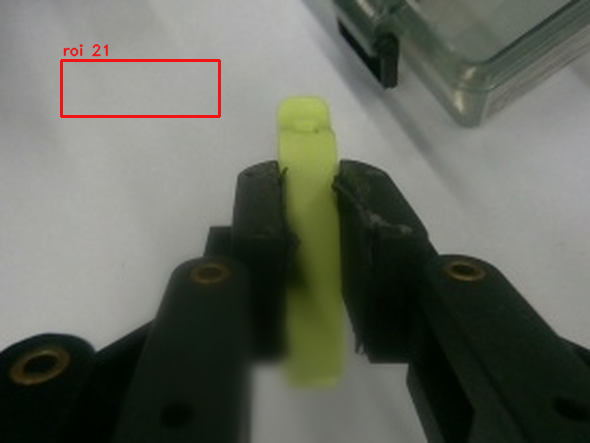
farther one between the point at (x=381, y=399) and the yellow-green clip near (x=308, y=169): the point at (x=381, y=399)
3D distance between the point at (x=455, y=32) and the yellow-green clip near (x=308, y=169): 8.6 cm
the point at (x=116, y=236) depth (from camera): 16.7 cm
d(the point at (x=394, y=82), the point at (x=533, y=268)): 6.5 cm
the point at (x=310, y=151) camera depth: 9.5 cm
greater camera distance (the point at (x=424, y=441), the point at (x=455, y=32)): the point at (x=455, y=32)
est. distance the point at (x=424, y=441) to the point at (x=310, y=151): 8.5 cm
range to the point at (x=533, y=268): 12.6 cm
